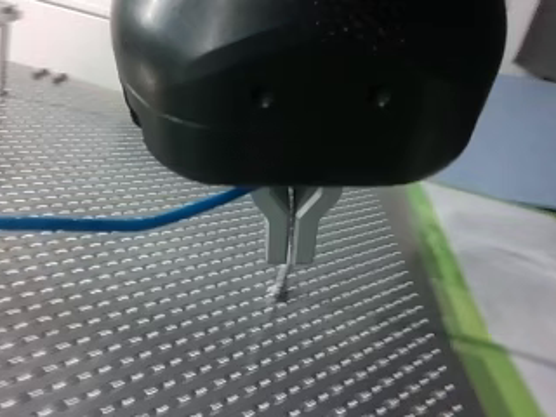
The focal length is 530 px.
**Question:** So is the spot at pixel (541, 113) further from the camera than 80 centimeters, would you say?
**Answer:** Yes.

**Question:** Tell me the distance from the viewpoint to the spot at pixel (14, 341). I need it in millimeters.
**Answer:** 309 millimeters.

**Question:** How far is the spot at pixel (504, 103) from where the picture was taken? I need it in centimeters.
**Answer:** 116.3 centimeters.

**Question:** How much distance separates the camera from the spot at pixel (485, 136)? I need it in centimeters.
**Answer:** 104.9 centimeters.

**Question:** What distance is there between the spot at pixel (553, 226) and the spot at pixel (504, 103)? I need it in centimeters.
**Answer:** 41.4 centimeters.

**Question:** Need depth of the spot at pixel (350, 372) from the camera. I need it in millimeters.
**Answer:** 374 millimeters.

